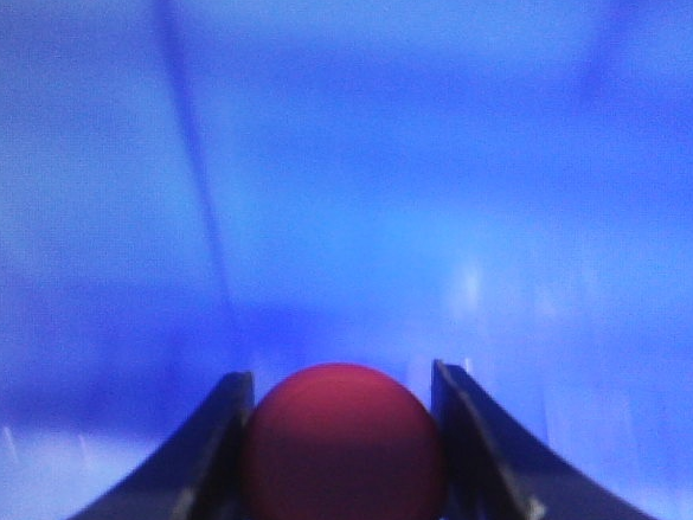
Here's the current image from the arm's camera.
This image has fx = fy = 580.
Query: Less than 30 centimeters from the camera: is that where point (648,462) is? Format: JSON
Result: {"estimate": true}
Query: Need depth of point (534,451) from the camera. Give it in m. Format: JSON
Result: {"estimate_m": 0.083}
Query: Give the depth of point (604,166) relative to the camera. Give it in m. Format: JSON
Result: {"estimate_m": 0.182}
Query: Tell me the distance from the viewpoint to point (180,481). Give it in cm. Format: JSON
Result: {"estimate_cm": 7.7}
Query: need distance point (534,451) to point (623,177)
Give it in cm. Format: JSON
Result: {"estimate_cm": 12.9}
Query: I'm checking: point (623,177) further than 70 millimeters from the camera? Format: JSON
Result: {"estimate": true}
